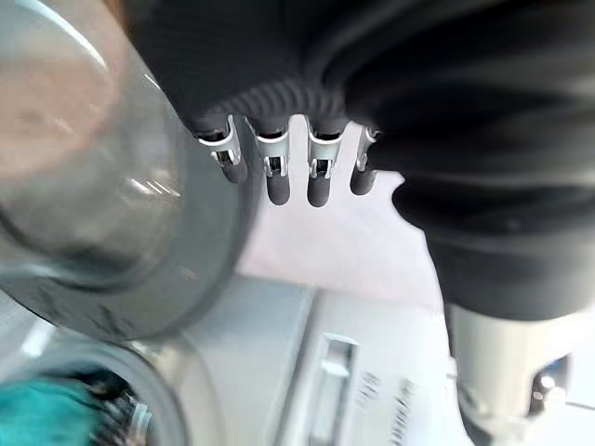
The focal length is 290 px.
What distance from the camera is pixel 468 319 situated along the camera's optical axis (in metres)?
0.067

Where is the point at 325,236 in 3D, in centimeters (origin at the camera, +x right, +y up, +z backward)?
(2.4, 0.4, -32.4)

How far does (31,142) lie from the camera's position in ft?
0.779

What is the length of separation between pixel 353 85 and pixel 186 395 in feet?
1.077

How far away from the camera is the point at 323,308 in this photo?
29.7cm

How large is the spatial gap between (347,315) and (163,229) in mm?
190

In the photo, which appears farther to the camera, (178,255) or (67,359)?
(67,359)

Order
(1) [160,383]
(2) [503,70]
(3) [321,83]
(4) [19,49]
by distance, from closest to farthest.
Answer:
(2) [503,70], (3) [321,83], (4) [19,49], (1) [160,383]

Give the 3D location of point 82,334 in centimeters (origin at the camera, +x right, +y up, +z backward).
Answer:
(-26.6, -11.5, -34.7)

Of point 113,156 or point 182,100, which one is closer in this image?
point 182,100

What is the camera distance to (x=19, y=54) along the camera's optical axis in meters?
0.204

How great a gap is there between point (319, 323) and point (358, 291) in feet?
0.171

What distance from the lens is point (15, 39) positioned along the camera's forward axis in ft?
0.653

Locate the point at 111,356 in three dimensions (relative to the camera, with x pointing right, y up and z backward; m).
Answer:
(-0.221, -0.134, -0.331)

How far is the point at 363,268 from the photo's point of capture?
0.306 meters

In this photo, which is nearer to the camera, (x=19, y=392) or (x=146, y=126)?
(x=146, y=126)

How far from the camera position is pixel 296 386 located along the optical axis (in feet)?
0.904

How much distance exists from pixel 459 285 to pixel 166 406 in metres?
0.335

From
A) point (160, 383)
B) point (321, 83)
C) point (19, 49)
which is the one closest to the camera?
point (321, 83)

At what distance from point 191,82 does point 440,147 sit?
64mm

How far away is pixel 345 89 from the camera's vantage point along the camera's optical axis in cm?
6.8

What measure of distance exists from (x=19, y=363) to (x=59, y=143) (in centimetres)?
29.6

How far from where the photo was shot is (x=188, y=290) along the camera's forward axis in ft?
0.864
